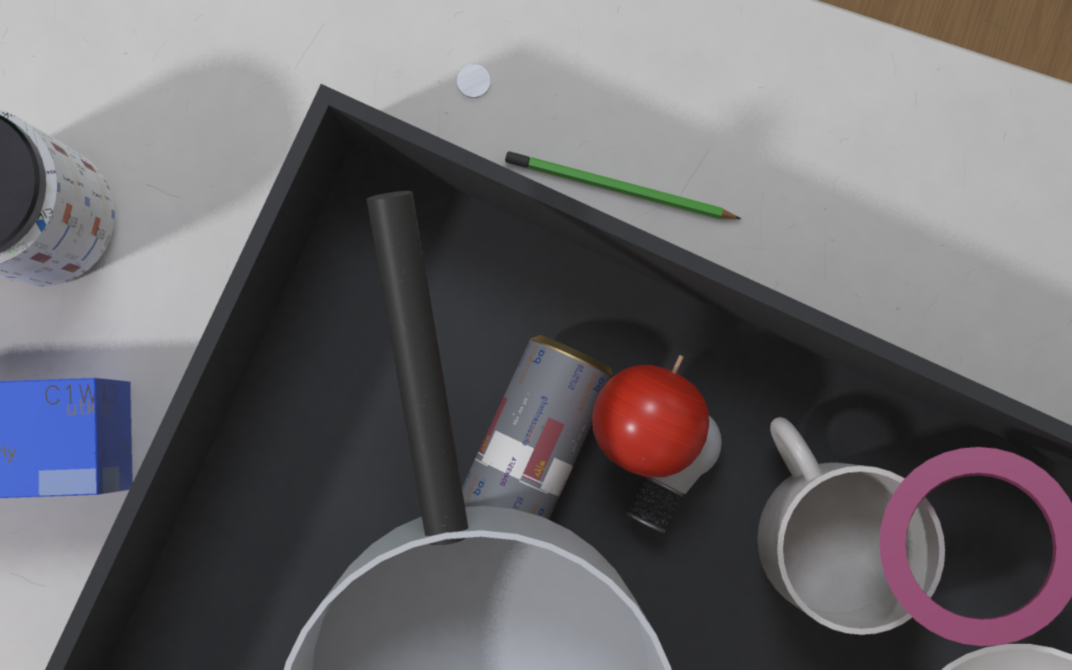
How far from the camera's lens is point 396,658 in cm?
90.3

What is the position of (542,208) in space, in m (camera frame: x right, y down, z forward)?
(0.003, -0.068, 0.880)

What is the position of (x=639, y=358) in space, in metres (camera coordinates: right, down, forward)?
(0.062, 0.014, 0.966)

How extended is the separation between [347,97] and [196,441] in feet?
0.703

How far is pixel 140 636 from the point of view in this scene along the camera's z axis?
95.7 cm

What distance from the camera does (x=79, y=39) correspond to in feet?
3.216

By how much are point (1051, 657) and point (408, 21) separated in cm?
51.8

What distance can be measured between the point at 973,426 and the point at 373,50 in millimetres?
424

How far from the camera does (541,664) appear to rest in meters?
0.905

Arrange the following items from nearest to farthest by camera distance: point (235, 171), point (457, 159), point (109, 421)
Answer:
point (457, 159) < point (109, 421) < point (235, 171)

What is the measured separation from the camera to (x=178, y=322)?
971 mm

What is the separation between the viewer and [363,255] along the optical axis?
970mm

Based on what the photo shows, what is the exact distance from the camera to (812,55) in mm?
979

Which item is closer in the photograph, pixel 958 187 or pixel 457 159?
pixel 457 159

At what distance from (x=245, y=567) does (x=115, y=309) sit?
0.568 feet

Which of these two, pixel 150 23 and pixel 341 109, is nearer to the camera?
pixel 341 109

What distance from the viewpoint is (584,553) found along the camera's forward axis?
82.9 centimetres
